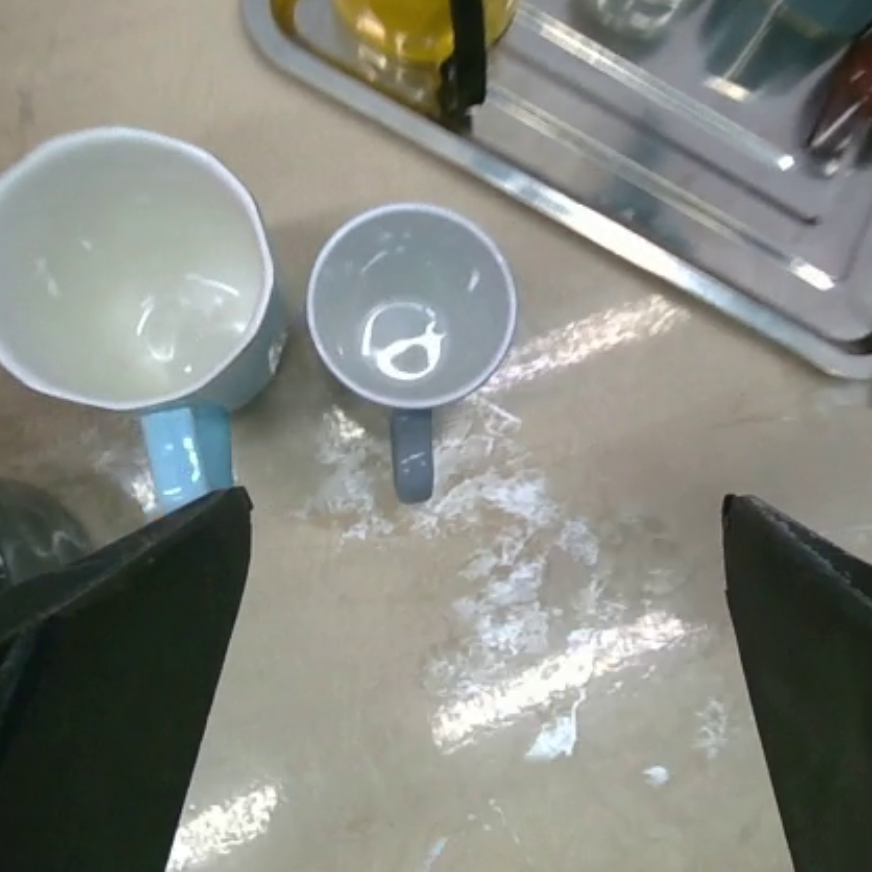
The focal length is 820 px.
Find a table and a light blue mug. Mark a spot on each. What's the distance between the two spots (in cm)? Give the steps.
Table: pixel (578, 664), depth ~ 34.6 cm
Light blue mug: pixel (119, 268), depth ~ 28.0 cm
Gap in the image plane ~ 22.8 cm
Depth gap = 34.6 - 28.0 = 6.6 cm
Distance = sqrt(gap in the image plane**2 + depth gap**2) = sqrt(22.8**2 + 6.6**2) = 23.7 cm
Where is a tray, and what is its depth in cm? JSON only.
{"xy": [558, 205], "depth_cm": 36.4}
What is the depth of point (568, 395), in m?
0.36
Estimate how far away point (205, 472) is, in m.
0.24
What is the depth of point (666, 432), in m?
0.37
